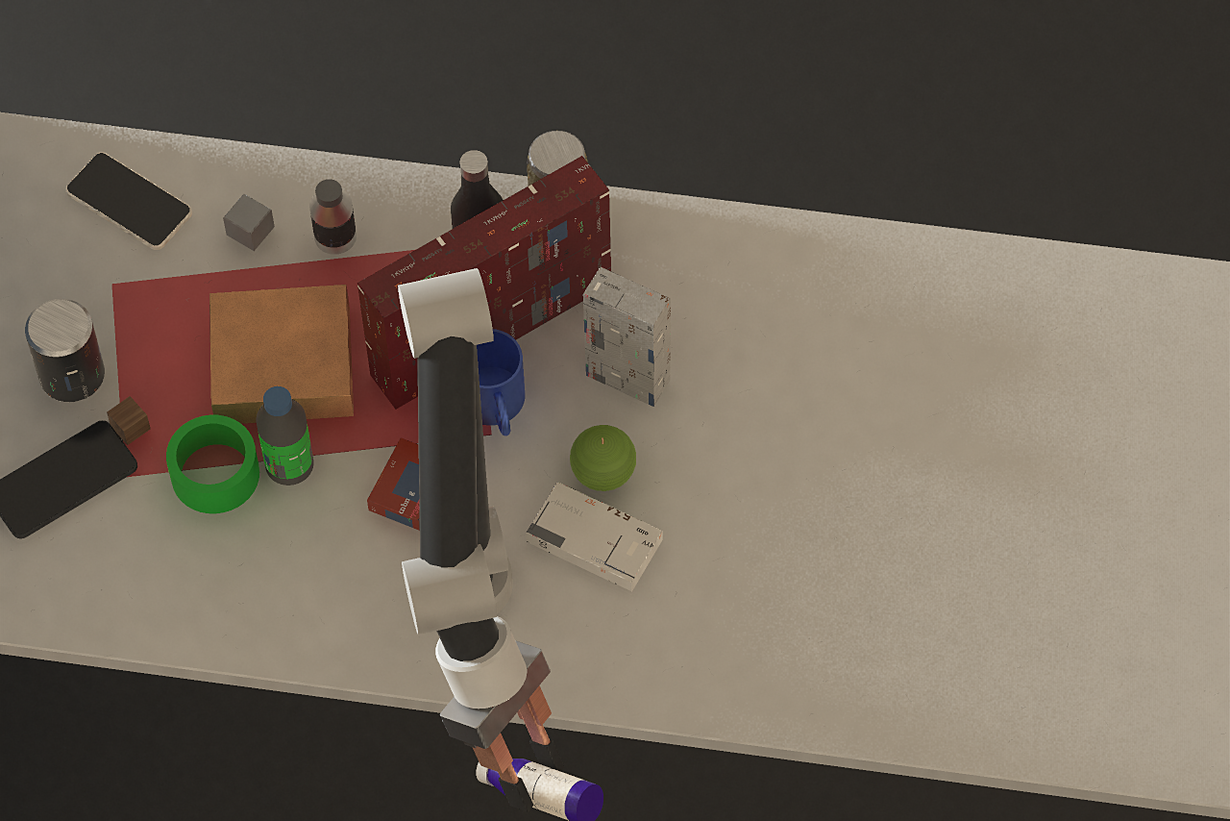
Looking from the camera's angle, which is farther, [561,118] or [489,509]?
[561,118]

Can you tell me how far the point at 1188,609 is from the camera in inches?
153.80

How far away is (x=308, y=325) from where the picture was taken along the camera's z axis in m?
4.038

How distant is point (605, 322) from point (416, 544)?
320 millimetres

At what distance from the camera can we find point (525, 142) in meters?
5.255

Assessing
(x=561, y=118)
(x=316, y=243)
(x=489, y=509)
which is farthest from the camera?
(x=561, y=118)

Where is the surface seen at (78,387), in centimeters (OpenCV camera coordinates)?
(-59.7, -2.5, 402.1)

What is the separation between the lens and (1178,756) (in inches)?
150.50

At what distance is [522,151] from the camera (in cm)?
524.7

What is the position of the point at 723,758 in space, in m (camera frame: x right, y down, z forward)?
(0.143, 0.460, 4.775)

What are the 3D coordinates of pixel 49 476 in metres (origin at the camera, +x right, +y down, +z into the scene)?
(-0.625, 0.073, 3.993)

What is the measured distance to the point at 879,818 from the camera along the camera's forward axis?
4731 mm

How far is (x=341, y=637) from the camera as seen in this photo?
153.63 inches

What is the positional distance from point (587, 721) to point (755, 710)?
0.180 m

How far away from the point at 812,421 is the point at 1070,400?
0.289 metres

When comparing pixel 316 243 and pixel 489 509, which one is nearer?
pixel 489 509

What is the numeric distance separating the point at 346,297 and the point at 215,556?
33.3 centimetres

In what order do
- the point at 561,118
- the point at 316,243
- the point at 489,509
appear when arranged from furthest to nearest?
the point at 561,118 → the point at 316,243 → the point at 489,509

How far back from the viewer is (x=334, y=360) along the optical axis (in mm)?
4015

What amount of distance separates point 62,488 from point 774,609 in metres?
0.796

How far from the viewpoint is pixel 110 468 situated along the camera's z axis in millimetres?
3996

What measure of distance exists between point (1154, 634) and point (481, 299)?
3.135ft

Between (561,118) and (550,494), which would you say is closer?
(550,494)
